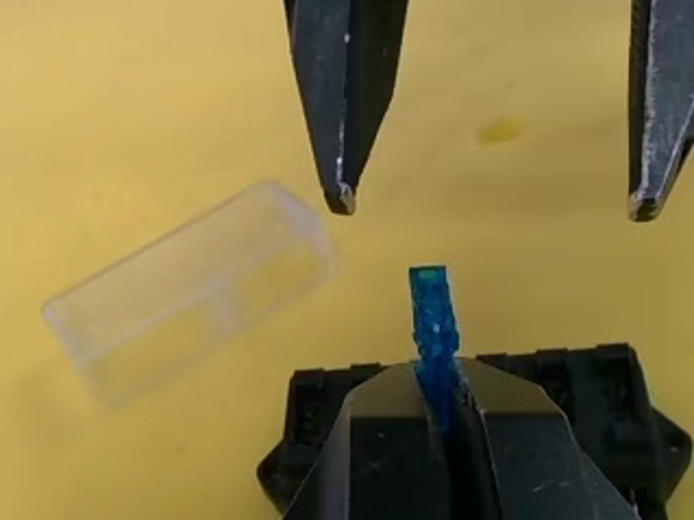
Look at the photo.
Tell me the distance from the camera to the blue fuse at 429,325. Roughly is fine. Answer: About 85 millimeters
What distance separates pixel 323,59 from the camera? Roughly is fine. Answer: About 126 millimeters
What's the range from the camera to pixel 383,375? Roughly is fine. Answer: About 92 millimeters
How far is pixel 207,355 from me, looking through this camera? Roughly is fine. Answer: About 259 millimeters
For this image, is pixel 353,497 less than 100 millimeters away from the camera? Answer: Yes
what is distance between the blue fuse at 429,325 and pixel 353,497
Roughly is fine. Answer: About 24 millimeters
